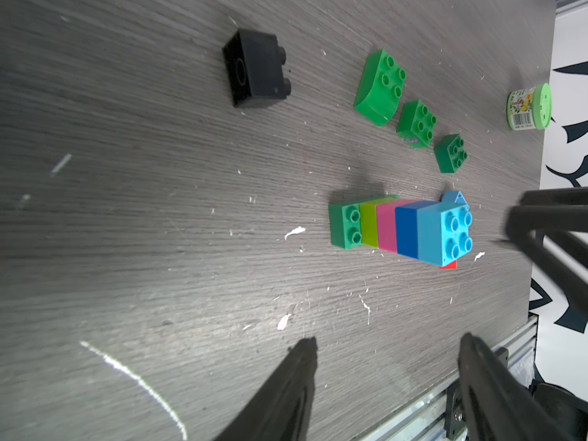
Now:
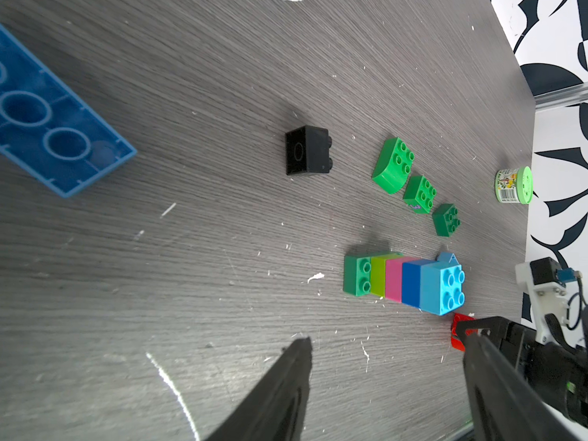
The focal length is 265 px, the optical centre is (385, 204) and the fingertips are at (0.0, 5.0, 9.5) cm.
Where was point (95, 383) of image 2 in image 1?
[15, 383]
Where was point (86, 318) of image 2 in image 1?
out of view
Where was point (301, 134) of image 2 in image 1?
[237, 44]
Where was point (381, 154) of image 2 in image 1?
[364, 76]
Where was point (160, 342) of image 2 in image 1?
[97, 328]
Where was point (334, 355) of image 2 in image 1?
[328, 312]
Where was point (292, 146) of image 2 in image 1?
[233, 65]
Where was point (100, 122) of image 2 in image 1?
out of view
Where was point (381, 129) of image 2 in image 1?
[360, 41]
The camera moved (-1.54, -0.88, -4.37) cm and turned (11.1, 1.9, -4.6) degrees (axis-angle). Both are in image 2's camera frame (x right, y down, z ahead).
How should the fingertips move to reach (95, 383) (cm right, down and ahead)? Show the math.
In image 1: (15, 383)
Lens distortion: small
Corrected for the turn = (15, 383) rotated by (-11.1, -1.9, 4.6) degrees = (-97, 443)
Disparity in x = -97 - 95 = -192 px
Pixels from centre = -97 - 385 = -482 px
Depth = (focal length * move right - pixels from centre * move ahead) / disparity = (265 * (-1.54) - (-482) * (-4.37)) / (-192) = (-408.1 - 2106.34) / (-192) = -2514.44 / (-192) = 13.1 cm
Right of the camera: about -14.4 cm
Down from the camera: about 8.3 cm
From the fingertips = (right, down, depth) - fingertips = (-14.4, 8.3, 13.1) - (0.0, 5.0, 9.5) = (-14.4, 3.3, 3.6) cm
Is that point where the fingertips would close? no
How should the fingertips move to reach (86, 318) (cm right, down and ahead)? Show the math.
In image 1: out of view, so can't triangulate
Depth: about 13.1 cm
Right of the camera: about -14.8 cm
Down from the camera: about 5.3 cm
From the fingertips = (right, down, depth) - fingertips = (-14.8, 5.3, 13.1) - (0.0, 5.0, 9.5) = (-14.8, 0.3, 3.6) cm
Is that point where the fingertips would close? no
